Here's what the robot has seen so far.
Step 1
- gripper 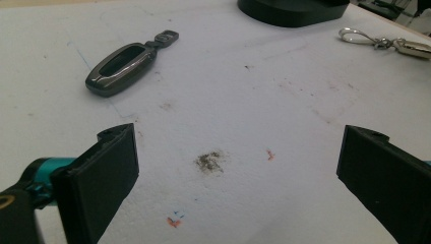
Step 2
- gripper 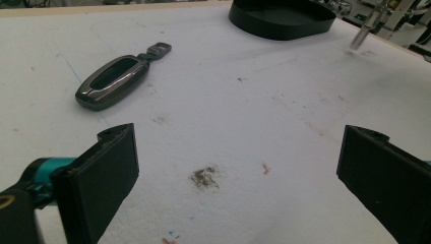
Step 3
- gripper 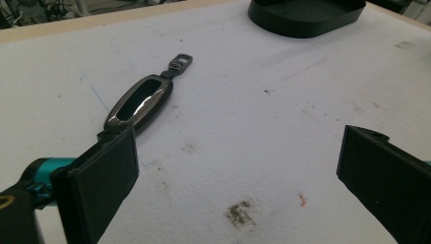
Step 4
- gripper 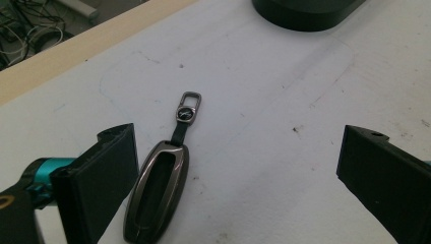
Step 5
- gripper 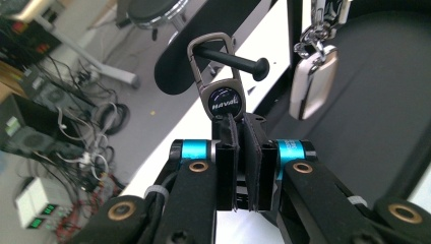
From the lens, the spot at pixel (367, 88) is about 24 cm away.
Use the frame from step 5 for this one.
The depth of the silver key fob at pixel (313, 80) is 15 cm.
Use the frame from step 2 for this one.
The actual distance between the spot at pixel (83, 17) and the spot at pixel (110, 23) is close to 4 cm.
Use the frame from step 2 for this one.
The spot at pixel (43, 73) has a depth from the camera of 23 cm.
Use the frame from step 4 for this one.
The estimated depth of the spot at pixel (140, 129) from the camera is 23 cm.
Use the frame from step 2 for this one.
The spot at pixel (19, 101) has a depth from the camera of 19 cm.
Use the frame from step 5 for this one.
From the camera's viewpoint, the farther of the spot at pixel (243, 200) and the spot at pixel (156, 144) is the spot at pixel (156, 144).
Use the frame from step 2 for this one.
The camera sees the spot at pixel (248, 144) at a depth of 21 cm.
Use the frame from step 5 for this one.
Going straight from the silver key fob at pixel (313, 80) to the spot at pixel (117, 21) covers 193 cm.
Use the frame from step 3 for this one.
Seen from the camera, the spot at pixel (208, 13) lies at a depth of 41 cm.
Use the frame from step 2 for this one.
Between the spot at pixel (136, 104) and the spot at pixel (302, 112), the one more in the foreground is the spot at pixel (136, 104).
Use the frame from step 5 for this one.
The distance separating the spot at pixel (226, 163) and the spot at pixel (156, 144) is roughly 110 cm.
